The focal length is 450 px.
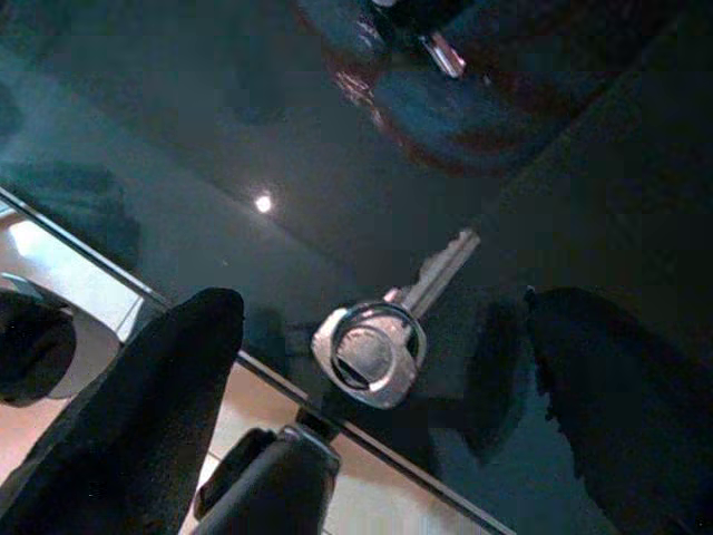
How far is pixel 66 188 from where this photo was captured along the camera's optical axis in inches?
5.67

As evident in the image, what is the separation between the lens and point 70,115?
0.15 m

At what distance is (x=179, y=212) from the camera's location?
0.14 m

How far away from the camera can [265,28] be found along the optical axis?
0.14m

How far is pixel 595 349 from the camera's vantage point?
76mm

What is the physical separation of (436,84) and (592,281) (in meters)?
0.07

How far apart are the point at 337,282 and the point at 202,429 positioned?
0.06 meters

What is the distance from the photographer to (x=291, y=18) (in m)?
0.14

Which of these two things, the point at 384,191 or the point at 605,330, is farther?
the point at 384,191

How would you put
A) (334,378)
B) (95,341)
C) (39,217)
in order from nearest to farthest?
(334,378), (39,217), (95,341)

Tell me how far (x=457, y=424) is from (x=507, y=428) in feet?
0.04

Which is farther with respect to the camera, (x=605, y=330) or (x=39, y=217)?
(x=39, y=217)

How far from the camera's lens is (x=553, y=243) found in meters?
0.13

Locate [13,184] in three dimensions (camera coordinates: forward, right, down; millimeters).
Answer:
(146, -112, -25)

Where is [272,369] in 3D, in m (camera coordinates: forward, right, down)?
(0.133, -0.025, 0.032)

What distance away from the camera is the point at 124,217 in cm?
14.1

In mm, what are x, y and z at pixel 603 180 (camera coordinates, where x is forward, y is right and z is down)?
(129, 72, -24)

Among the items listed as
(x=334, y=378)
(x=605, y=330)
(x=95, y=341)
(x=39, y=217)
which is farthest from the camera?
(x=95, y=341)

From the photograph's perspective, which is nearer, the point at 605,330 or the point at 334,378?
the point at 605,330

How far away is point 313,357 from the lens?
131mm

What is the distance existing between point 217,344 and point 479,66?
110 millimetres

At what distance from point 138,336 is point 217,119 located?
0.287 feet

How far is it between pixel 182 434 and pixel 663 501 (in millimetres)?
72
